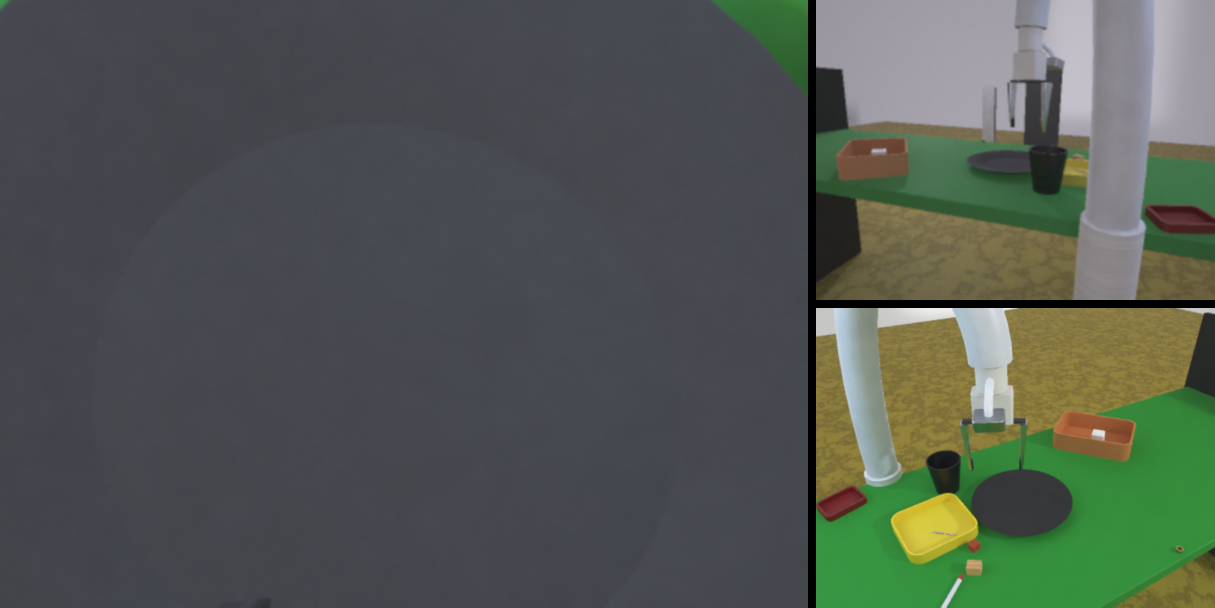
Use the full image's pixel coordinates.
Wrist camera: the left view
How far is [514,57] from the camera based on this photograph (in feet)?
0.77

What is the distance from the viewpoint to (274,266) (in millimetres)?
260

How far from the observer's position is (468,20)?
0.764 feet

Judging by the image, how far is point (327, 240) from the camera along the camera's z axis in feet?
0.84

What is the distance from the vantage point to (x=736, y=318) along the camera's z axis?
0.24 m

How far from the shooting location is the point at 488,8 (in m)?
0.23

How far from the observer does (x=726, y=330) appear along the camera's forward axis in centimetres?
24.1

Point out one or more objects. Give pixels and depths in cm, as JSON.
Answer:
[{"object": "plate", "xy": [385, 385], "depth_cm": 26.2}]

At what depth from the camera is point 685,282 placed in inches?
9.52
